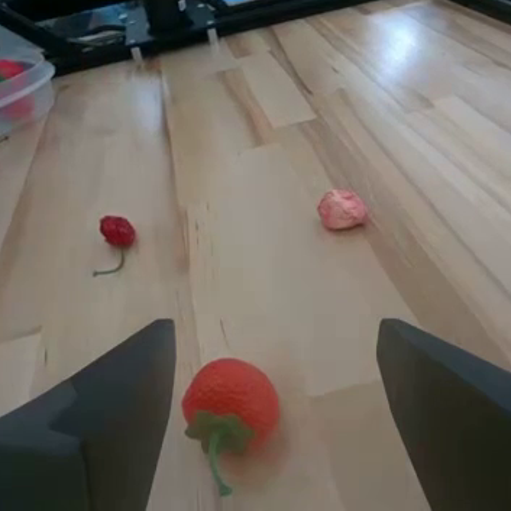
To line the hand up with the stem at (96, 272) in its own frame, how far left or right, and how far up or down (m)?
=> Left: 0.105 m, down: 0.065 m.
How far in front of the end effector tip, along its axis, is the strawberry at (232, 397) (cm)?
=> 5.9 cm.
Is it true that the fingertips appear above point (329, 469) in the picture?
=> Yes.
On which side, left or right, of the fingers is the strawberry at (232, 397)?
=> Left.
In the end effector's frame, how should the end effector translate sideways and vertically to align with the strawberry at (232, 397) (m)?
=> Left: 0.013 m, down: 0.064 m.
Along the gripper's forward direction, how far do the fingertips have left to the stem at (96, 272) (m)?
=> 0.190 m.
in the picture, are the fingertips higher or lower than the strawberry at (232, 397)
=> Higher.
